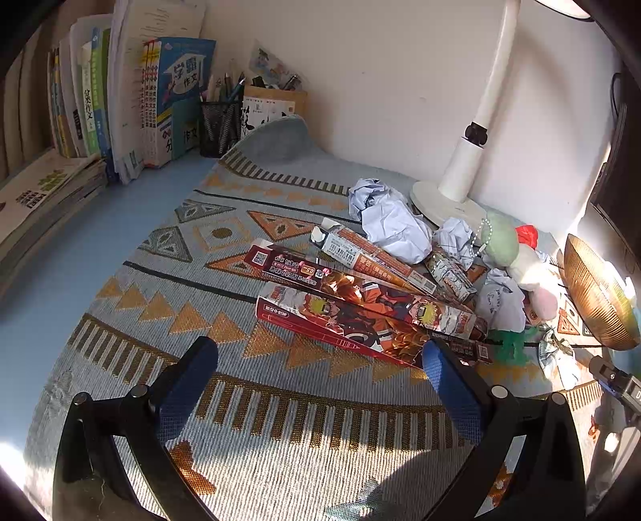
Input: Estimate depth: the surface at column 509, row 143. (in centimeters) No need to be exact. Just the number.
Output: 30
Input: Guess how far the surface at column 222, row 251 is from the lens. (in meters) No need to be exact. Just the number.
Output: 0.19
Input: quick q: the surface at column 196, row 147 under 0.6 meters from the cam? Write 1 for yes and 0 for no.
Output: 1
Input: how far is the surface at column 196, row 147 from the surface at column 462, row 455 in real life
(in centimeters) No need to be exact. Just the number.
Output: 53
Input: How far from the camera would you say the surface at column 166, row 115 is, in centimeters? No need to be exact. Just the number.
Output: 26
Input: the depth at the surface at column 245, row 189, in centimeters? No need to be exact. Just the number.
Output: 27
